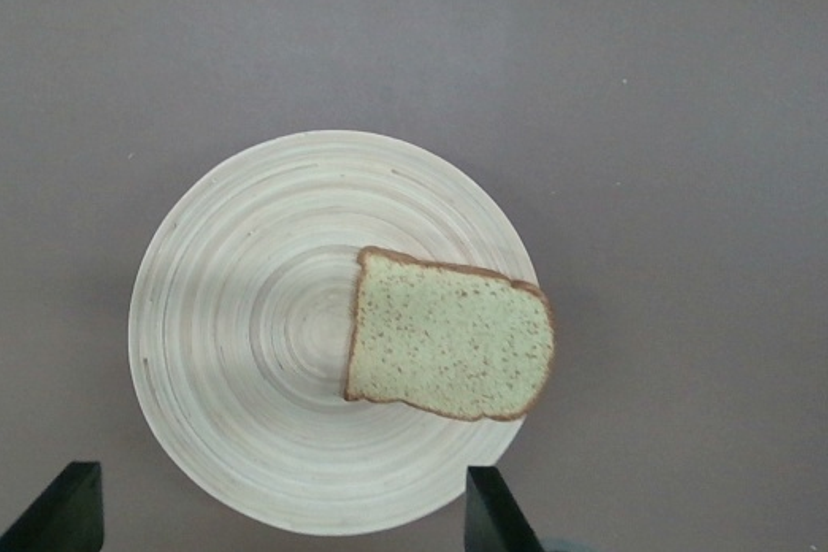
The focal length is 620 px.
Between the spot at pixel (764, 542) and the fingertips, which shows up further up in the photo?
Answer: The fingertips
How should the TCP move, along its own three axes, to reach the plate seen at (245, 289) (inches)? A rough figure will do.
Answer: Left by 2 in, then up by 0 in, then forward by 12 in
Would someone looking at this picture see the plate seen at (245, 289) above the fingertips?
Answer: Yes
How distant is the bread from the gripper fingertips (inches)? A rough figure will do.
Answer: Roughly 11 in
